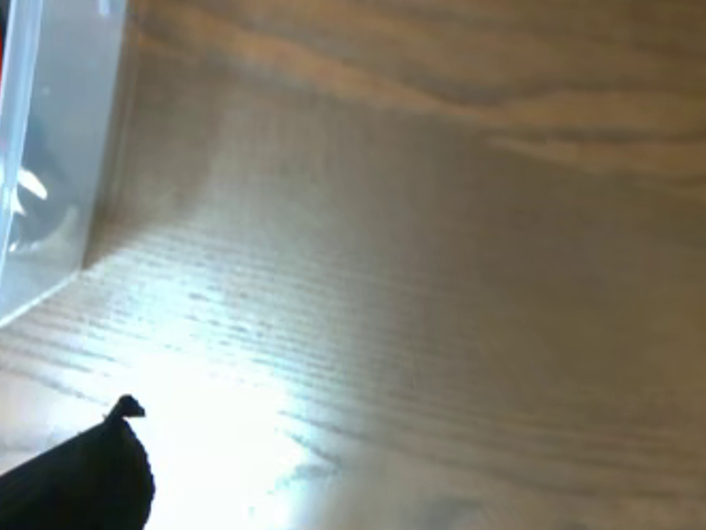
What's the camera's distance to the spot at <430, 435>? Answer in a sentence.
From the lens, the spot at <430, 435> is about 35.7 cm away.

How far away from the viewer does the spot at <630, 303> sit? Answer in a sentence.
The spot at <630, 303> sits 33.0 cm from the camera.

Tell me how far into the scene the spot at <449, 403> sits, measured from the camera. Answer in a sentence.
From the lens, the spot at <449, 403> is about 35.2 cm away.

What's the 3D distance the spot at <630, 303> to the spot at <334, 379>? Answer in a sentence.
From the spot at <630, 303> to the spot at <334, 379> it is 15.3 cm.

Report the point-to-point distance between the spot at <237, 473> and the spot at <430, 435>. Answer in a sentence.
The direct distance between the spot at <237, 473> and the spot at <430, 435> works out to 10.0 cm.

